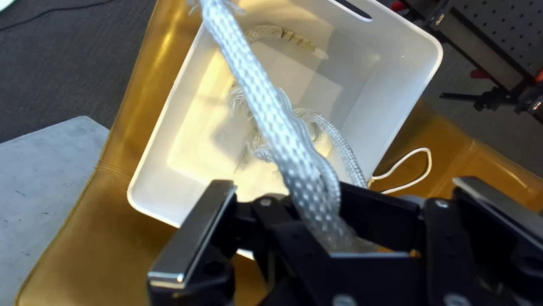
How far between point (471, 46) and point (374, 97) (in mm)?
228

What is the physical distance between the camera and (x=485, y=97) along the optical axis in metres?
0.679

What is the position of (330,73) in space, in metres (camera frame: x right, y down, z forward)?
(0.106, -0.142, 0.554)

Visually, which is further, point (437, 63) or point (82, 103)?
point (82, 103)

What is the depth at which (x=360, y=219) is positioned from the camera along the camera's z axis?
144 mm

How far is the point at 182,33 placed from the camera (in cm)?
52.7

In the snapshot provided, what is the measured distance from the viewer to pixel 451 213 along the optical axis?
114 millimetres

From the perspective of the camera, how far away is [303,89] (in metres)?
0.556

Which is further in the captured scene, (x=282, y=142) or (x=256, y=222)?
(x=282, y=142)

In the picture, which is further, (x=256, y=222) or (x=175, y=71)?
(x=175, y=71)

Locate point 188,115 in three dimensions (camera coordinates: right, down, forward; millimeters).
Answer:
(-144, -65, 545)

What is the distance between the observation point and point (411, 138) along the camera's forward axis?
2.000 ft

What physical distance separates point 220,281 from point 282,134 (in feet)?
0.237

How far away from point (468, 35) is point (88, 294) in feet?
2.377

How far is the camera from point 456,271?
0.082 m

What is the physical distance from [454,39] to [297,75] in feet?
0.974

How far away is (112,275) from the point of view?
0.411 meters

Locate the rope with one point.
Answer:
[273,132]
